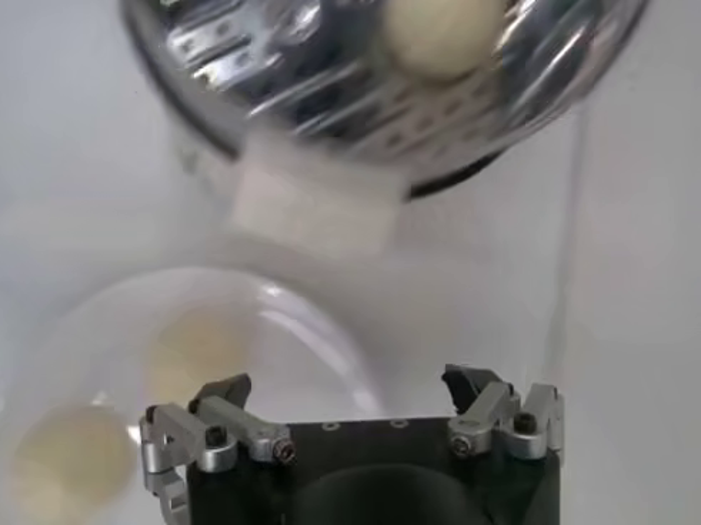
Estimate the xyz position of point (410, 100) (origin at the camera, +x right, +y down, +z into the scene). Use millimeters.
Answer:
(38, -105, 310)

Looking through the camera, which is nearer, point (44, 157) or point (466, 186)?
point (44, 157)

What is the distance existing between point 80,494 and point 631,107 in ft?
2.29

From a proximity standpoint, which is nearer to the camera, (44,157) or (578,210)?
(44,157)

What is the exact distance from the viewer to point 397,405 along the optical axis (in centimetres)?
44.6

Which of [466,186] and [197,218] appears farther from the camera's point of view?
[466,186]

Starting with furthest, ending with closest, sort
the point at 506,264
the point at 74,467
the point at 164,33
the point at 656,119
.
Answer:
1. the point at 656,119
2. the point at 506,264
3. the point at 74,467
4. the point at 164,33

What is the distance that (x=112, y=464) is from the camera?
1.208 feet

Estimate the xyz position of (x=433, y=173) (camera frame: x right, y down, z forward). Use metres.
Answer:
(0.052, -0.057, 0.304)

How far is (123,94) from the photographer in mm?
414

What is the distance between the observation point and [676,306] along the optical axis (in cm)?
55.5

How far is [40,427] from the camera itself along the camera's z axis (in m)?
0.36

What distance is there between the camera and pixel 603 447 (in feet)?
1.65

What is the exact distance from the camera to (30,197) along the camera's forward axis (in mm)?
380

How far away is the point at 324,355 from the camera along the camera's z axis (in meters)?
0.43

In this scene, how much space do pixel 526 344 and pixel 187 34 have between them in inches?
16.34

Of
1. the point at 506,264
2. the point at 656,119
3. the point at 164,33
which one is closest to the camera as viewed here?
the point at 164,33

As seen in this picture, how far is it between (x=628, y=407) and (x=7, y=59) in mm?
695

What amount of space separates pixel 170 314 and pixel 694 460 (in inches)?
22.71

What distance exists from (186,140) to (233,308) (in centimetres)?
16.1

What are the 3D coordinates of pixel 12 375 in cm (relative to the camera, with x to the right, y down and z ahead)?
(-27.1, 9.1, 35.7)

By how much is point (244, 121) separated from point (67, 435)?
28.9 cm

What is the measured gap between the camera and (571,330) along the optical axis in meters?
0.51
